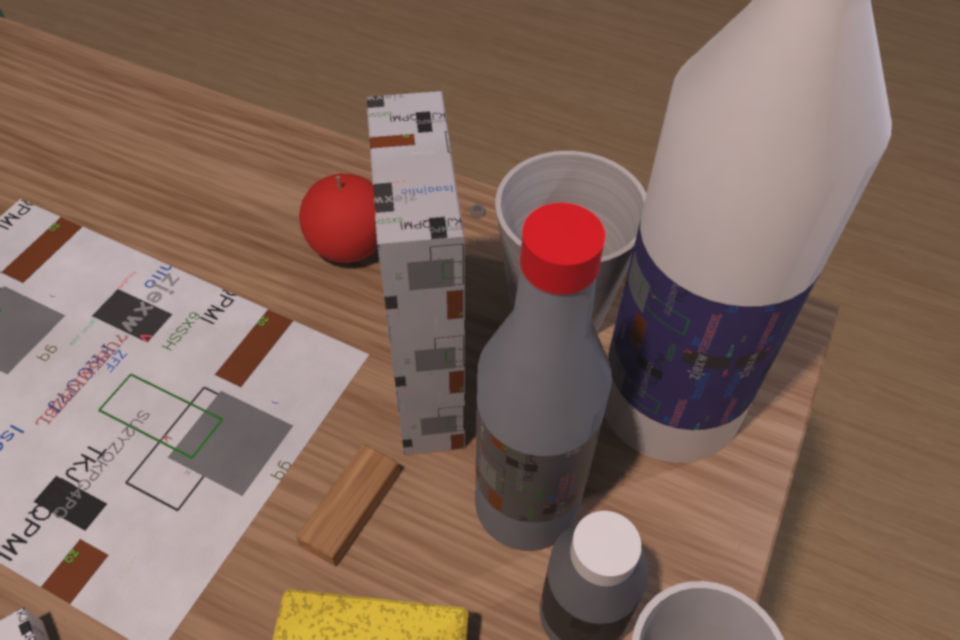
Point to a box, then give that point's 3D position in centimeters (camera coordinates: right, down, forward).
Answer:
(420, 265), at (-2.6, -2.4, 37.4)

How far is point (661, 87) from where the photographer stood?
2141mm

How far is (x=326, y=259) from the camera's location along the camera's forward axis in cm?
60.2

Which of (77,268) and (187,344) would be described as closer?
(187,344)

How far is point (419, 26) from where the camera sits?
2.274m

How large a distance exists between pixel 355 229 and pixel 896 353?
4.714ft

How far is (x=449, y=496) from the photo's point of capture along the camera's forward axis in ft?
1.637

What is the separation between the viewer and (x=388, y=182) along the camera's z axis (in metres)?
0.379

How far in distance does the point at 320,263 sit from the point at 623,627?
317mm

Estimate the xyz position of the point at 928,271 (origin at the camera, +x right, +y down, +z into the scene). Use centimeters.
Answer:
(93.7, -10.1, 180.4)

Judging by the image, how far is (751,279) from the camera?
0.373m

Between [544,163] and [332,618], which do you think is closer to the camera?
[332,618]

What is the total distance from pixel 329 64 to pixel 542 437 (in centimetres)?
197.5

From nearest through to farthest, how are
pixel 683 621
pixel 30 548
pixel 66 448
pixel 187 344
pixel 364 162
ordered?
pixel 683 621 < pixel 30 548 < pixel 66 448 < pixel 187 344 < pixel 364 162

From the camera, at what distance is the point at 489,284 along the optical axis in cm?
59.1

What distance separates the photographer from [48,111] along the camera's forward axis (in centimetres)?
68.8

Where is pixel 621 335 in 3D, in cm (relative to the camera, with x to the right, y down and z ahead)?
(7.7, 0.8, 46.9)

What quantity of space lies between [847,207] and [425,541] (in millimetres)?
280
